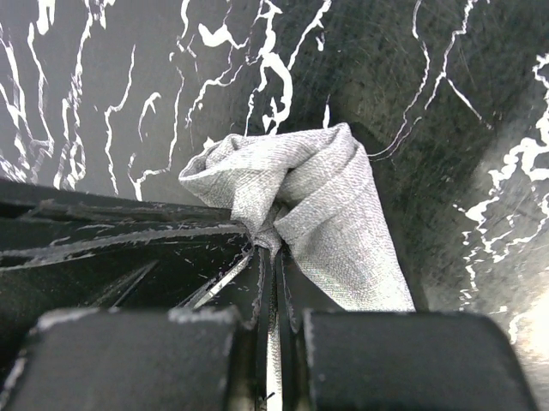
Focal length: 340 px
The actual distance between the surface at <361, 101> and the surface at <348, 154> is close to 25 millimetres.
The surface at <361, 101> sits 129 millimetres from the camera.
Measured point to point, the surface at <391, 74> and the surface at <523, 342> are 115 millimetres apart.
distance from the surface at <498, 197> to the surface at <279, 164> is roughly 80 millimetres
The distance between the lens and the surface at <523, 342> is 129 millimetres.
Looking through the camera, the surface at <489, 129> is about 115 millimetres away.
